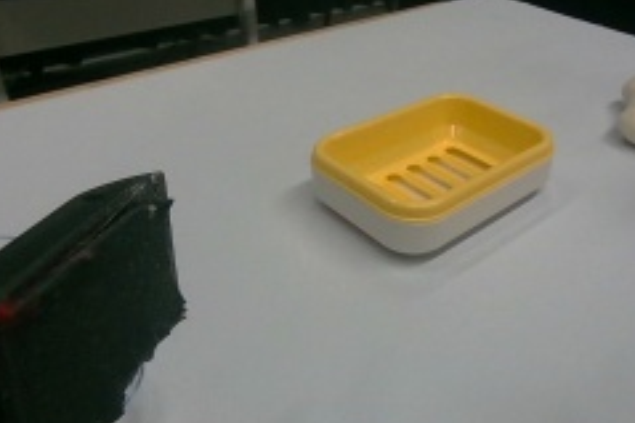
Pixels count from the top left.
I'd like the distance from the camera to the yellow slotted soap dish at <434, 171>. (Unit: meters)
I'd say 0.36 m.
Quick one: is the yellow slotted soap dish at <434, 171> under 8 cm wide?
No.
